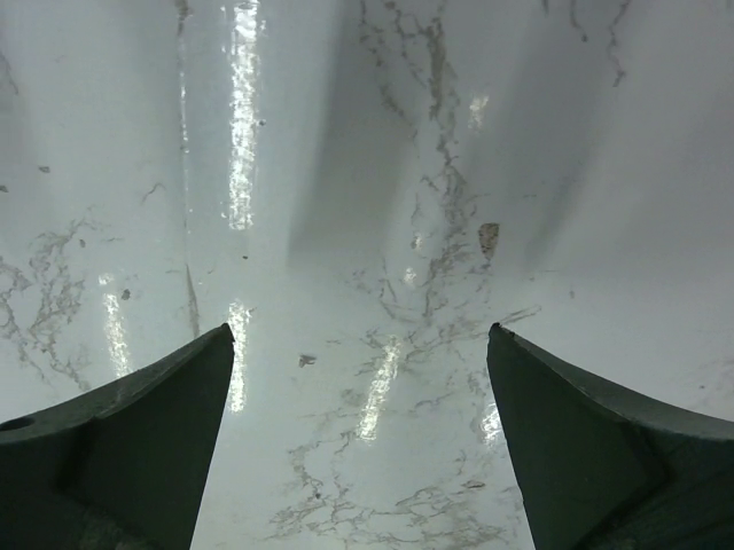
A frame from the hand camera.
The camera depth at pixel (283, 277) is 18.2 centimeters.
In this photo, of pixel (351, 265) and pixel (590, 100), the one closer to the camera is pixel (590, 100).
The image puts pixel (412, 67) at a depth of 13.1 centimeters.
